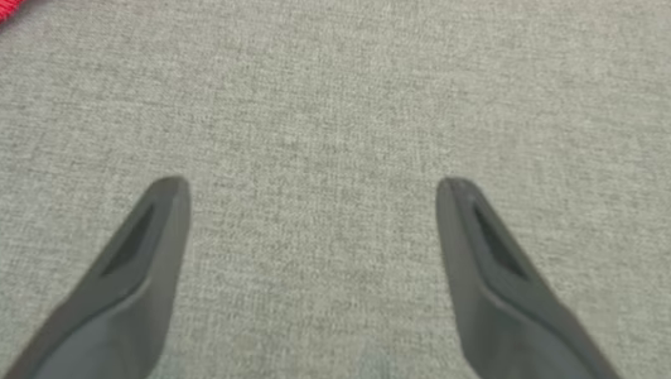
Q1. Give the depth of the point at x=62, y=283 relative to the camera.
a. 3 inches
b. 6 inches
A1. b.

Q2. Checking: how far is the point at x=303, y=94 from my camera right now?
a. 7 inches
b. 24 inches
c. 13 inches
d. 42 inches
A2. a.

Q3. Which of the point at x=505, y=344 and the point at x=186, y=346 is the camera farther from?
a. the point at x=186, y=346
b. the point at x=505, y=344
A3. a.

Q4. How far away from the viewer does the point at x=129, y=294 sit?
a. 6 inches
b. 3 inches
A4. b.

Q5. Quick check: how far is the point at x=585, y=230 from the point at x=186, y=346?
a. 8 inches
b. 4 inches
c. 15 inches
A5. b.

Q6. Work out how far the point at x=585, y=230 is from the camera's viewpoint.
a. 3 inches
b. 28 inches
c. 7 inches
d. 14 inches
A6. c.

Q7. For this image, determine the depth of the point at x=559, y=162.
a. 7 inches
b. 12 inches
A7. a.

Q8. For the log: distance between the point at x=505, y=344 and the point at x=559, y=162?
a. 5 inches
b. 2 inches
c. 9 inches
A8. a.

